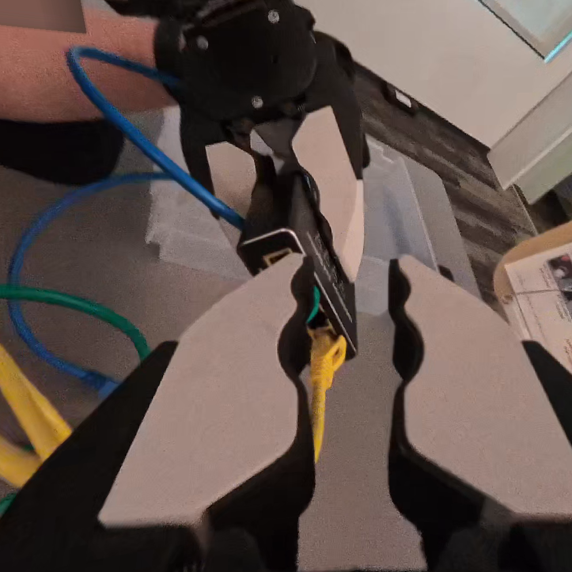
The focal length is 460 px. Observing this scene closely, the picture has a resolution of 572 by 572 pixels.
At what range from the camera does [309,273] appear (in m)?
0.125

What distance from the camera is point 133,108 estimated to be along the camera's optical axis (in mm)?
379

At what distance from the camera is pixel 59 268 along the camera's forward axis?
40.8 centimetres

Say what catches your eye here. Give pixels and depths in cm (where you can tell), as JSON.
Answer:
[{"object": "blue cord", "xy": [140, 141]}, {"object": "switch", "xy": [332, 290], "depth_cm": 22.5}, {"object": "yellow plug", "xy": [325, 356], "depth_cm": 21.4}]

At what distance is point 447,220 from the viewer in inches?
32.04

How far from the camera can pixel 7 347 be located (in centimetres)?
35.7

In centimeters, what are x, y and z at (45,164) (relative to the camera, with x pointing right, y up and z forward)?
(-20.2, 10.6, 44.4)

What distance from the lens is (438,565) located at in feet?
0.179

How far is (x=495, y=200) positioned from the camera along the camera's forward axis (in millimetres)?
3103

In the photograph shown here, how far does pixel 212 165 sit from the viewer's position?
0.261 meters

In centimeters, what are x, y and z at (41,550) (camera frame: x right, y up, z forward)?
(-3.0, -3.4, 6.5)
